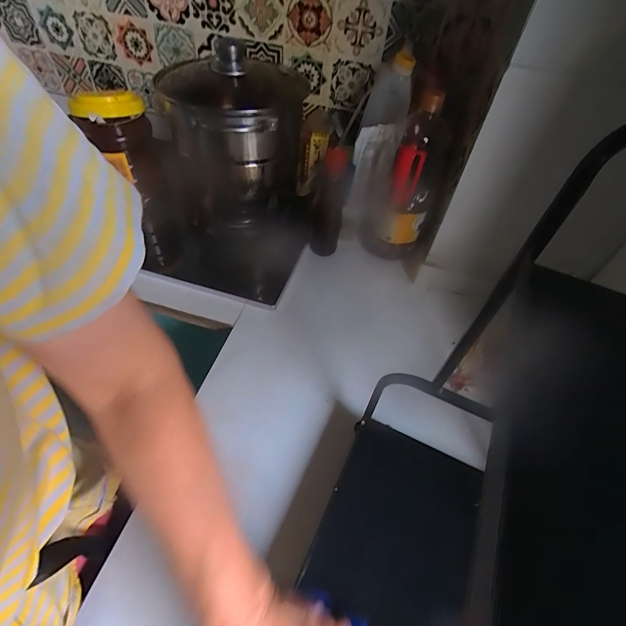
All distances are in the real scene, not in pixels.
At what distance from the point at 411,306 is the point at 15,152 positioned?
0.621 metres

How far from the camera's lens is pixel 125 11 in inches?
30.78

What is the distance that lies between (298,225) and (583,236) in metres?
0.497

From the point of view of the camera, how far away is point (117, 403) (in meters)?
0.262

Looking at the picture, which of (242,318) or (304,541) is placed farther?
(242,318)

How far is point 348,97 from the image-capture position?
0.799 m

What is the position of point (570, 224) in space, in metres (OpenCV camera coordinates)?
(0.330, -0.113, 0.471)

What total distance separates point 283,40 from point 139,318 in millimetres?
751

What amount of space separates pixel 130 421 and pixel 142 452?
25 mm

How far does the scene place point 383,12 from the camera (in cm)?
67.8

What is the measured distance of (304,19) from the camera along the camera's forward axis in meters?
0.712

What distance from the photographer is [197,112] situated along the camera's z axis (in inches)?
21.75

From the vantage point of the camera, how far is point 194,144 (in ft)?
2.013

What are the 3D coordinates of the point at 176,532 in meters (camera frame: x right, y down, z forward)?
(-0.097, 0.157, 0.262)

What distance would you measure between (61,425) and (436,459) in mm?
409

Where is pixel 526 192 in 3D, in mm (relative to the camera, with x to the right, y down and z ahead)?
(427, -240, 733)

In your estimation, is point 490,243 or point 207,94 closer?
point 207,94

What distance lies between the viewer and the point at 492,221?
82.7 cm

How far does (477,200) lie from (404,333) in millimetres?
393

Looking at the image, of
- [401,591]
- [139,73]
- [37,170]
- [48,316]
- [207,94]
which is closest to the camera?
[37,170]

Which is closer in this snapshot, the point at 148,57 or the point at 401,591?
the point at 401,591

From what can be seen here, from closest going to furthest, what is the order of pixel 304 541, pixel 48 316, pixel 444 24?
pixel 48 316
pixel 304 541
pixel 444 24

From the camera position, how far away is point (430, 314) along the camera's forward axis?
0.667 meters
